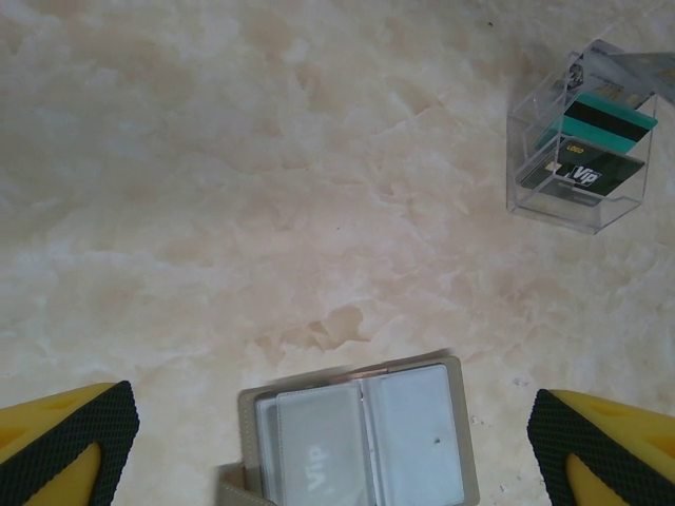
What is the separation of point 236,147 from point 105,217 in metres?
0.093

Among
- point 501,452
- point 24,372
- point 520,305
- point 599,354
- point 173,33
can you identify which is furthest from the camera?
point 599,354

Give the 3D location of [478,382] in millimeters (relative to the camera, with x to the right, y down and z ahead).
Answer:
(112, 95, 314)

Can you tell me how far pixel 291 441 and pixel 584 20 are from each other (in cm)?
50.4

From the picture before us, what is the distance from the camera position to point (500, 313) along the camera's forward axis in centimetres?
33.2

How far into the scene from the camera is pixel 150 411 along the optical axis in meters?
0.234

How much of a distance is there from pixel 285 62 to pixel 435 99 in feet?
0.422

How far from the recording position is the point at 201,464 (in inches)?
9.38

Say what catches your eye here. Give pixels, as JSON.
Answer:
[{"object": "clear plastic box-shaped case", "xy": [524, 148]}]

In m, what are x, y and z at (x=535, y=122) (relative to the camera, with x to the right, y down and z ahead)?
(0.171, -0.112, 0.343)

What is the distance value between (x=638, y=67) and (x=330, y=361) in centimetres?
33.6

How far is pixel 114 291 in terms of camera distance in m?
0.238

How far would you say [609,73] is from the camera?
1.086 ft

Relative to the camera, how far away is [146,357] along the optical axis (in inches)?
9.35

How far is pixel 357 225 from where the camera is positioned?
0.985 ft

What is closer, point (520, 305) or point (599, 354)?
point (520, 305)

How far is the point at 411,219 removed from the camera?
0.317 meters

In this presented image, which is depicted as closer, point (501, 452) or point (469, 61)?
point (501, 452)
